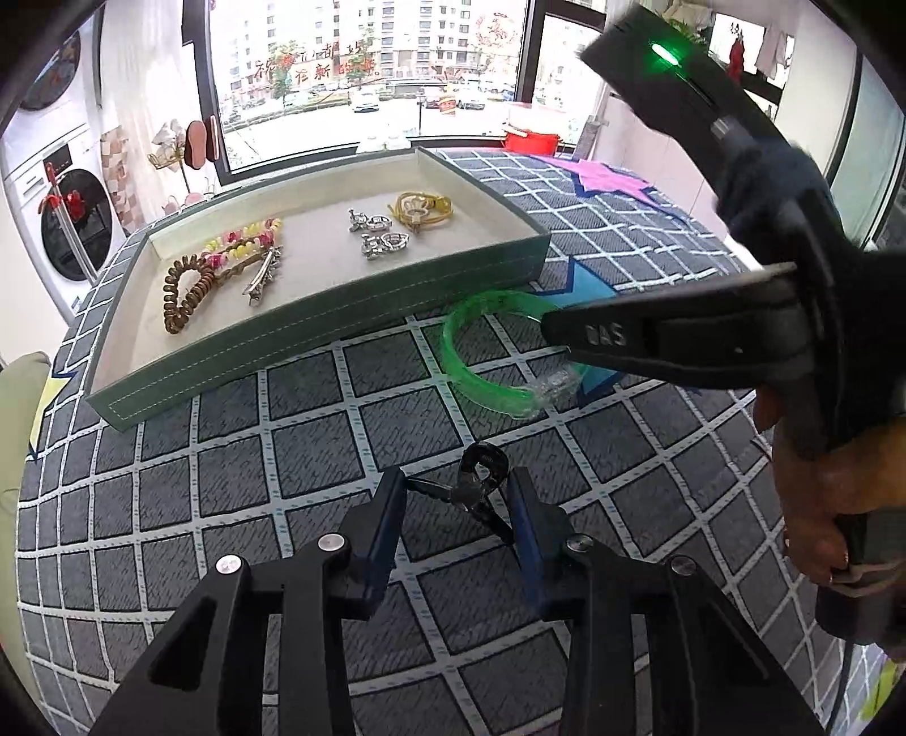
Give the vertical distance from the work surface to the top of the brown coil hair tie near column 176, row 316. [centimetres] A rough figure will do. It reaches 3 centimetres.
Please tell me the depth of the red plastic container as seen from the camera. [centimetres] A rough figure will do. It's about 150 centimetres away.
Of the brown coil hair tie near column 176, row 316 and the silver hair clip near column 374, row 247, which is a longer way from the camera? The more distant is the silver hair clip.
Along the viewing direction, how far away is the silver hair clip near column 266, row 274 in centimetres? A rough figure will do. Looks like 20 centimetres.
